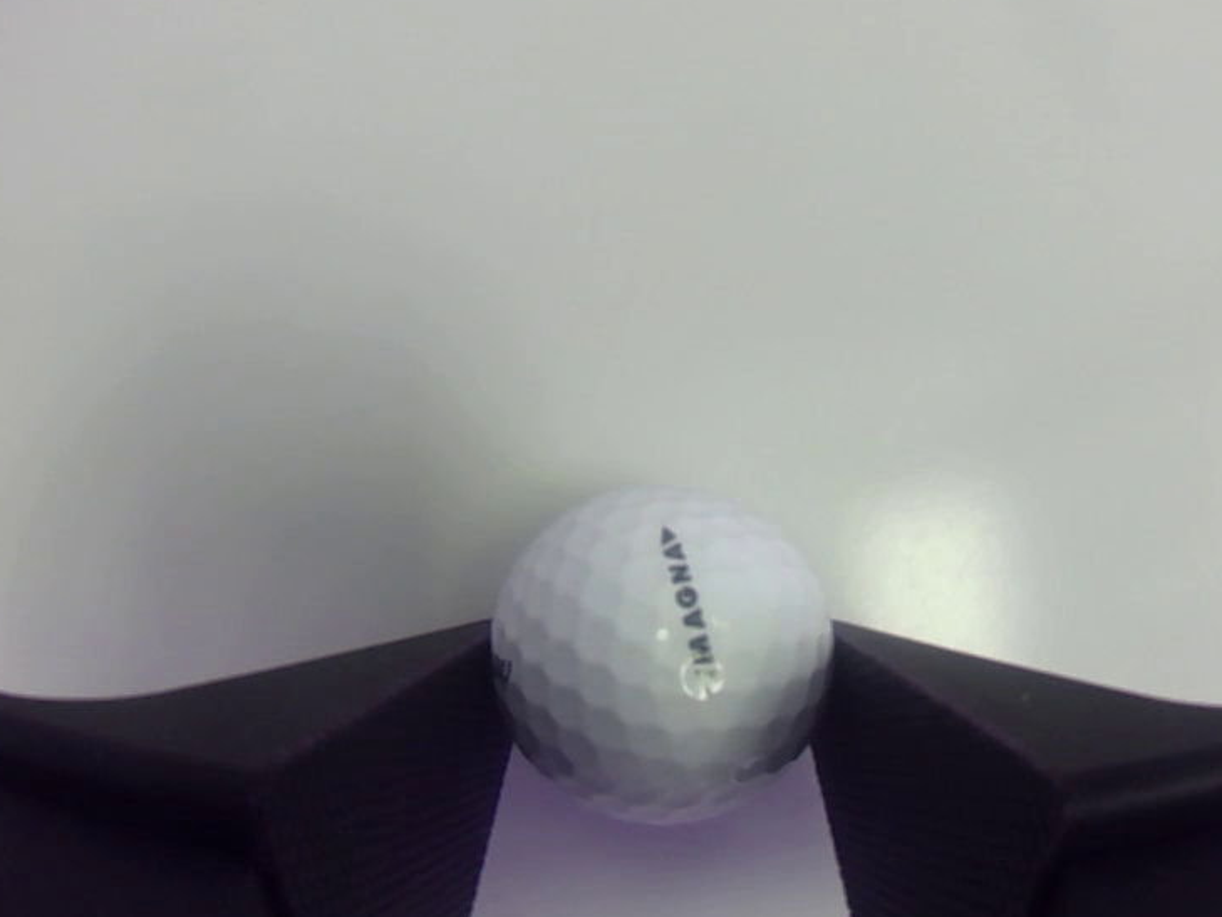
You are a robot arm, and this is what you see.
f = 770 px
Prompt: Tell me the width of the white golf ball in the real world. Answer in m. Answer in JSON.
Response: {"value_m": 0.052}

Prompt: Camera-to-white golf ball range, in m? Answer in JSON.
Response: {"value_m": 0.103}

